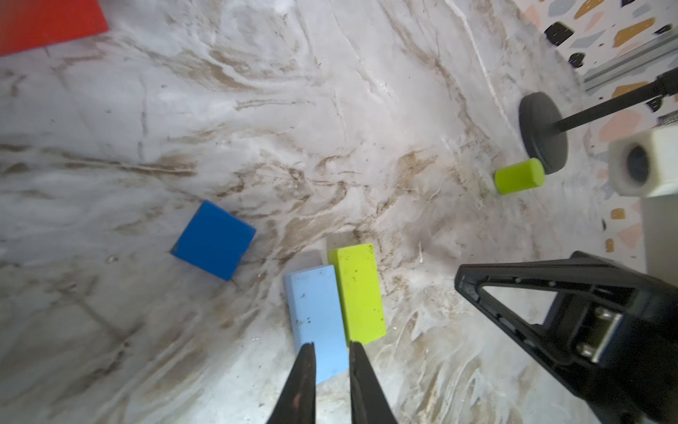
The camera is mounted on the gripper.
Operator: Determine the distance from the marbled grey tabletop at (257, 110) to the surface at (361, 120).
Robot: 8.4 centimetres.
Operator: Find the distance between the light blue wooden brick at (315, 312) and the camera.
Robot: 14.2 centimetres.
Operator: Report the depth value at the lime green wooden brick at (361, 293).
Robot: 15.9 centimetres.
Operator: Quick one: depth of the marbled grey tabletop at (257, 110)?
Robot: 15.6 centimetres.
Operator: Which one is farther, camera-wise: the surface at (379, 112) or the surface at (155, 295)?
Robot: The surface at (379, 112).
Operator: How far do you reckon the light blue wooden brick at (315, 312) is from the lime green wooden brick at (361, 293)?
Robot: 3.4 centimetres.
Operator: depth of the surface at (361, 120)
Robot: 19.7 centimetres.
